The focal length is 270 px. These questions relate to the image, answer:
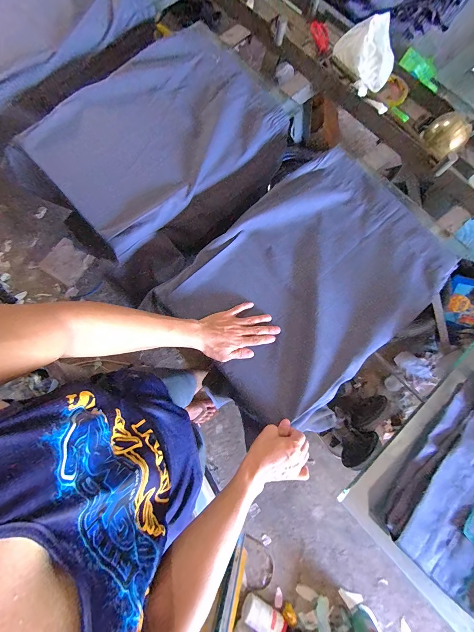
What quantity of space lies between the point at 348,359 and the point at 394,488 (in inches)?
10.00

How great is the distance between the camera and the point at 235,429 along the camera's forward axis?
1.38 m

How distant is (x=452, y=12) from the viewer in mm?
726

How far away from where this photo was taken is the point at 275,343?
577 mm

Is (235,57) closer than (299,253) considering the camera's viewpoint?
No

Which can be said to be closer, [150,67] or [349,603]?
[150,67]

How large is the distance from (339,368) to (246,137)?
2.077 feet

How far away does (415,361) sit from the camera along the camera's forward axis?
4.840 ft

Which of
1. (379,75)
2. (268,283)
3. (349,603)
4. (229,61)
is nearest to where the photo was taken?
(268,283)

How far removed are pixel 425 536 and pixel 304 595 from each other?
1.22 m

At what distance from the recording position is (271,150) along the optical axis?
2.410 feet

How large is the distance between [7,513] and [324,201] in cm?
73.3

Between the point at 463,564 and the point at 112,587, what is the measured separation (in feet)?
1.95

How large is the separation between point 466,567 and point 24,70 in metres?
1.51

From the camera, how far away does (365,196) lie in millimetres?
662

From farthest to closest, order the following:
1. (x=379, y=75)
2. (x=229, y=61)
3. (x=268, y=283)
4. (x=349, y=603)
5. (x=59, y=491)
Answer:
(x=349, y=603) → (x=229, y=61) → (x=379, y=75) → (x=268, y=283) → (x=59, y=491)

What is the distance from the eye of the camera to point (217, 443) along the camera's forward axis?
1.36 metres

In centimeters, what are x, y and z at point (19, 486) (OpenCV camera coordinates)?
(-16.0, 12.5, 19.7)

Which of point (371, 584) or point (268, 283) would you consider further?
point (371, 584)

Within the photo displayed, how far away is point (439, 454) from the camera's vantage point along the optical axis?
20.38 inches

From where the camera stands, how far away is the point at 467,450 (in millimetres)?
517

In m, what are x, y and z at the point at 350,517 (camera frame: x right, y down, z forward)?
(0.528, 0.939, 1.252)

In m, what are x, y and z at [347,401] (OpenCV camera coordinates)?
(0.528, 0.408, 1.287)
